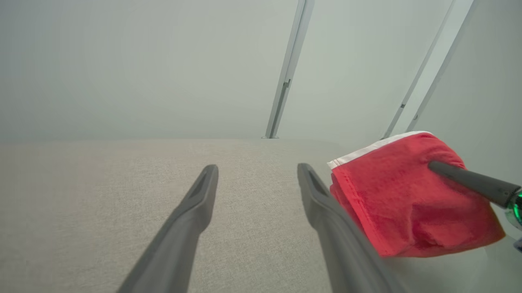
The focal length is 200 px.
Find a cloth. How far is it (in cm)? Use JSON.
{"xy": [423, 218], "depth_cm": 23.0}
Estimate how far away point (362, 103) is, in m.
1.109
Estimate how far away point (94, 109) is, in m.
0.571
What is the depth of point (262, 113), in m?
0.860
